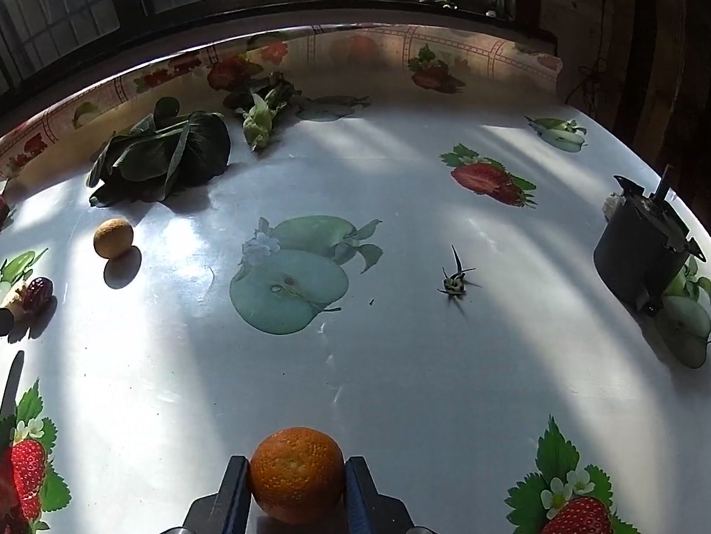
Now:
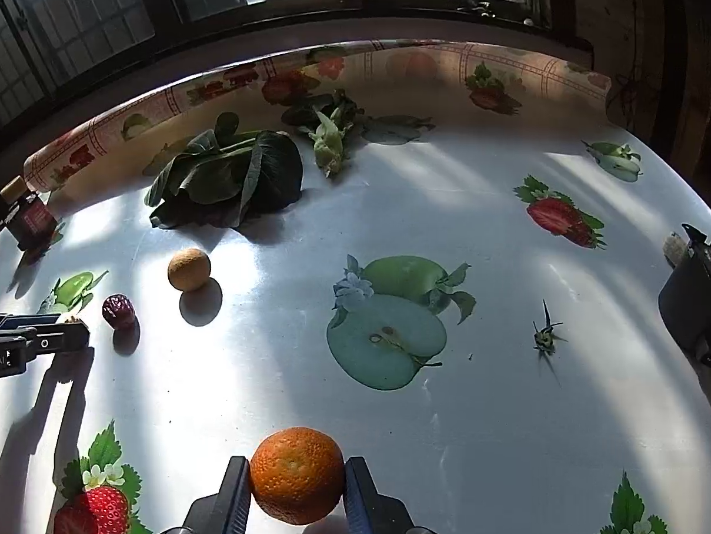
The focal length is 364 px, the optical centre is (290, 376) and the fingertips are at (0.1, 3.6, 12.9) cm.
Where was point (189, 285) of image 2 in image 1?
[112, 252]
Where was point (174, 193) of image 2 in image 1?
[109, 172]
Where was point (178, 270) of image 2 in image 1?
[101, 238]
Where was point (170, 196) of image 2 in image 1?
[107, 176]
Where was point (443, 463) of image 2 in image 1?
[336, 402]
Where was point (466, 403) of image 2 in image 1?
[363, 344]
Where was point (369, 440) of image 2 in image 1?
[262, 382]
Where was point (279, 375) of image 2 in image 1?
[184, 326]
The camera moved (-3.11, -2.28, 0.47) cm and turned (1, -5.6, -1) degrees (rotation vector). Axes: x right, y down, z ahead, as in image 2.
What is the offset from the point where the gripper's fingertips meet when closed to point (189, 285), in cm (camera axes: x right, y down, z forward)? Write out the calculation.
Same point in image 1: (112, 252)
Lens distortion: too large to triangulate
Estimated depth: about 21.2 cm
Right of the camera: about -6.2 cm
Down from the camera: about -5.6 cm
Offset = (right, down, depth) - fingertips = (-6.2, -5.6, 21.2) - (0.1, 3.6, 12.9) = (-6.3, -9.2, 8.3) cm
If I closed now, would that point be between the fingertips? no
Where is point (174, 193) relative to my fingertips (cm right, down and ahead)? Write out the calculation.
Same point in image 1: (109, 172)
Lens distortion: too large to triangulate
Estimated depth: about 25.9 cm
Right of the camera: about -9.4 cm
Down from the camera: about -15.0 cm
Offset = (right, down, depth) - fingertips = (-9.4, -15.0, 25.9) - (0.1, 3.6, 12.9) = (-9.5, -18.6, 13.0) cm
If I closed now, would that point be between the fingertips? no
